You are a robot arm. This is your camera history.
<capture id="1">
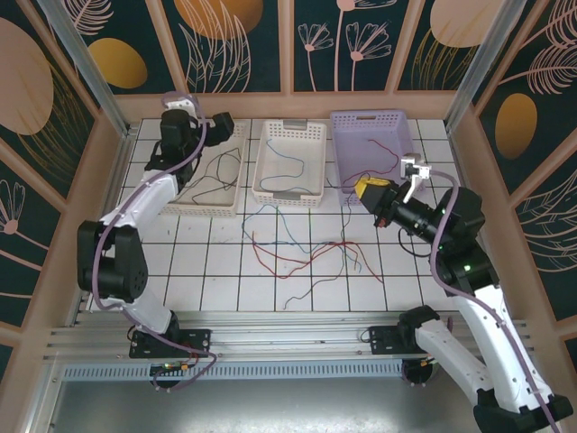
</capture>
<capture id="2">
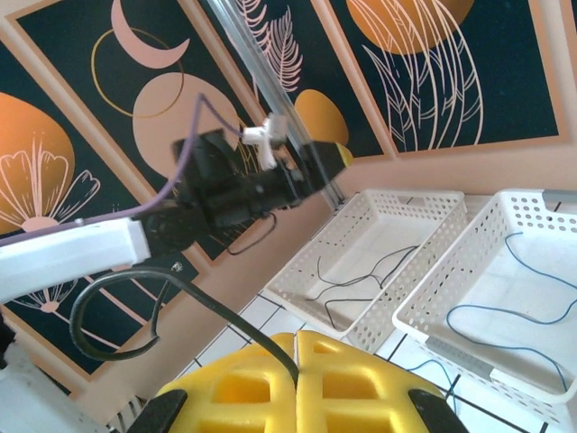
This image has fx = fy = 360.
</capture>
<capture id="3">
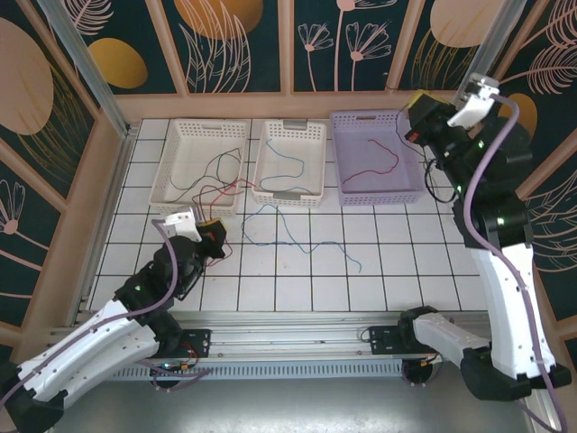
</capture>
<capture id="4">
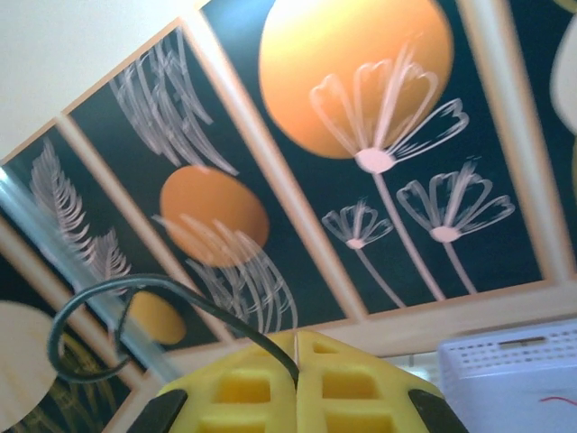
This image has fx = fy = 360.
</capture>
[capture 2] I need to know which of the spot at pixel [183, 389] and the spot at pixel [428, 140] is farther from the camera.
the spot at pixel [428, 140]
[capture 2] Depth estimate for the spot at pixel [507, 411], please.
39.5 cm
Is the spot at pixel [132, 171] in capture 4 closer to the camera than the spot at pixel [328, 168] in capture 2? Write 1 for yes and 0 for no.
0
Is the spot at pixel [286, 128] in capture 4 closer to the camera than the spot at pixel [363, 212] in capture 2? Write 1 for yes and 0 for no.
1
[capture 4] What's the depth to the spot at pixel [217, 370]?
7.1 cm
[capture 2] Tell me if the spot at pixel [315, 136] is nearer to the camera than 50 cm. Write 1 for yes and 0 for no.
0
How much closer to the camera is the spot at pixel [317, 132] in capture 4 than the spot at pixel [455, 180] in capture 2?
18.6 cm
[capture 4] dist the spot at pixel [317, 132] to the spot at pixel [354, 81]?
9.2 cm
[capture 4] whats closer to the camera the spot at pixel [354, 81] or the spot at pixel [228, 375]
the spot at pixel [228, 375]
